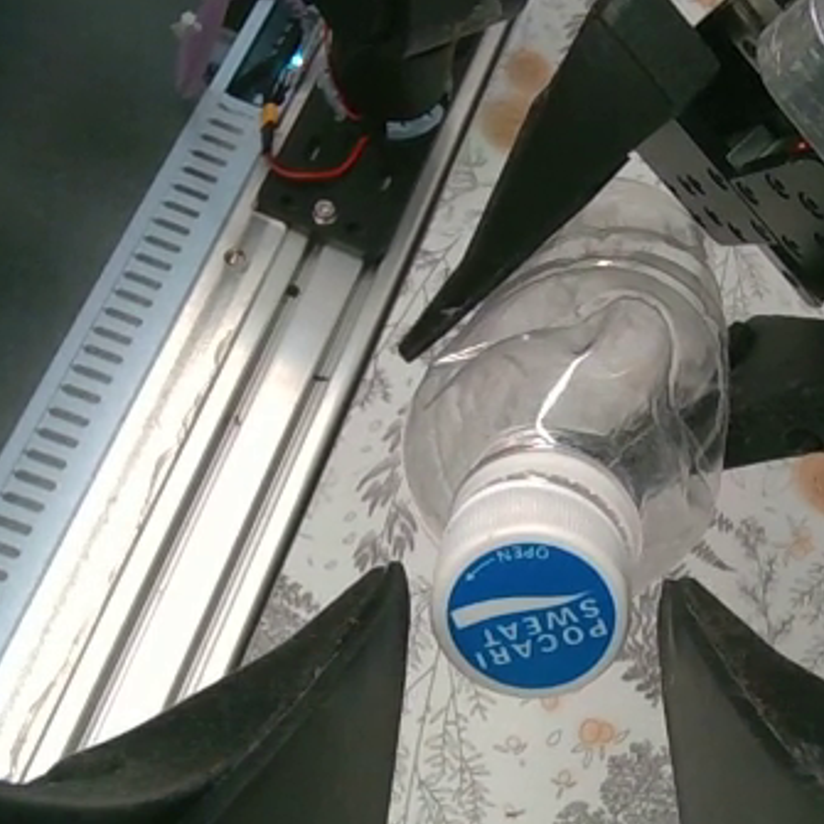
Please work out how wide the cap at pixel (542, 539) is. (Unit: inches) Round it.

1 in, roughly.

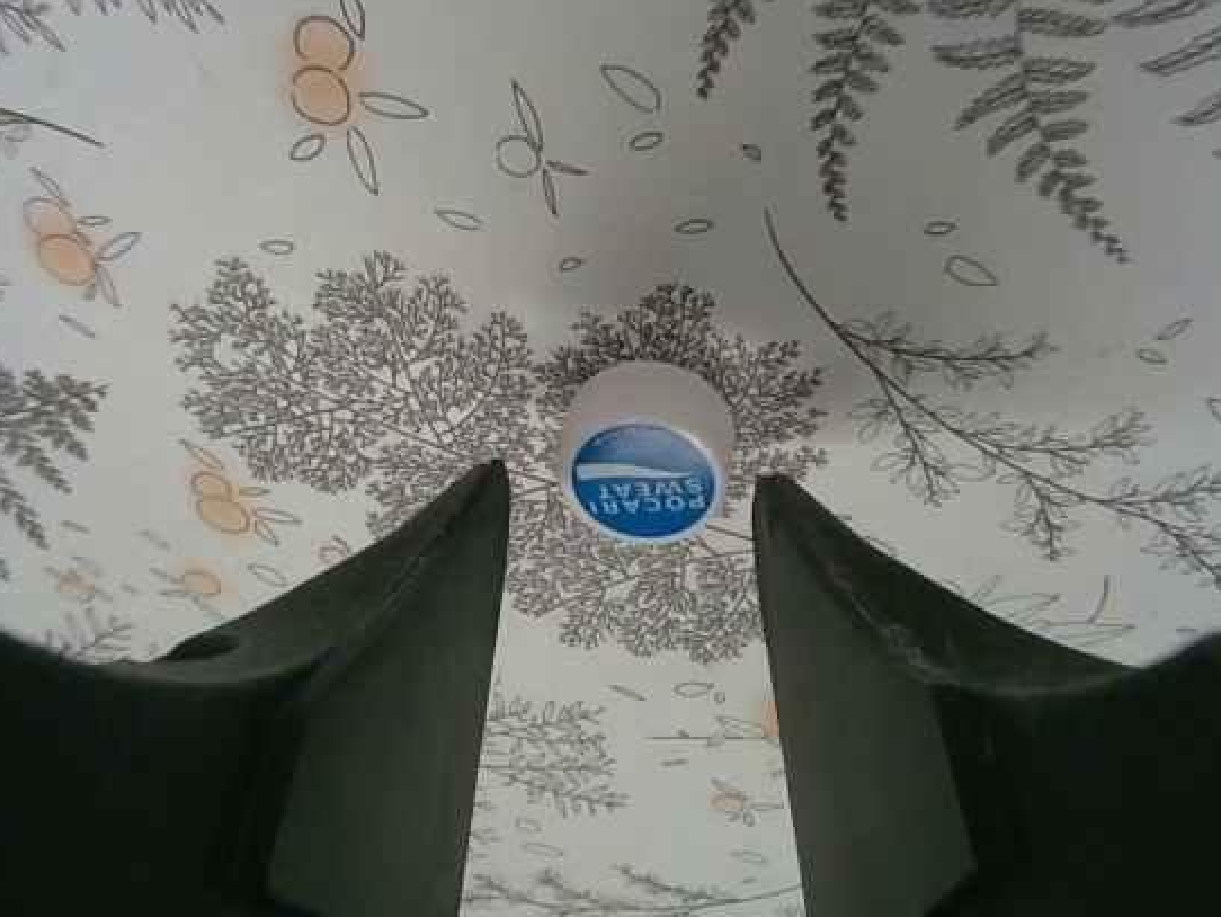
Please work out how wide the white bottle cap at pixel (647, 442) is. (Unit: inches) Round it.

1 in, roughly.

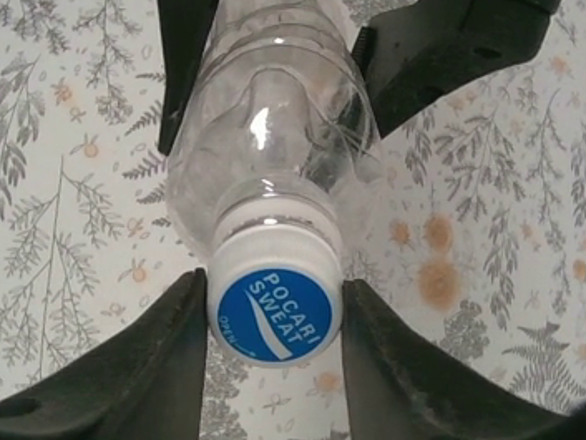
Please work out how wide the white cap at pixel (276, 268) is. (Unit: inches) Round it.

1 in, roughly.

